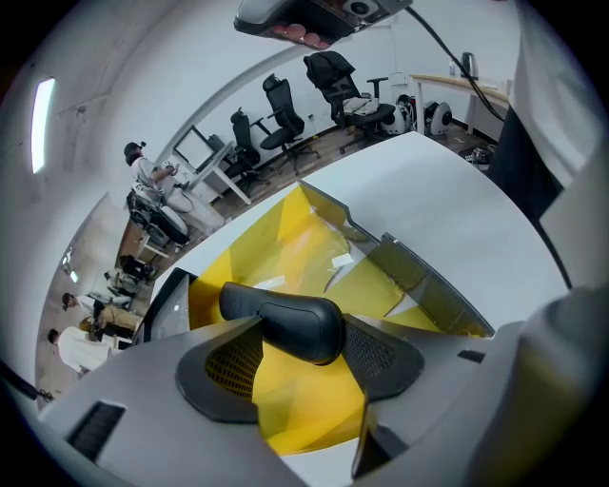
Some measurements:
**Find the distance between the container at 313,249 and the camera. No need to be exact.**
I'd estimate 17 centimeters.

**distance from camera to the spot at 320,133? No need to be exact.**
About 209 centimeters from the camera.

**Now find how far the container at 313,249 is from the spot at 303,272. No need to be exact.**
Around 3 centimeters, point to point.

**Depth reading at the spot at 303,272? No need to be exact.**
16 centimeters.

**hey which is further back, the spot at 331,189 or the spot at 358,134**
The spot at 358,134, I'd say.

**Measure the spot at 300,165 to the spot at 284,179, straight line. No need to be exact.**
About 30 centimeters.

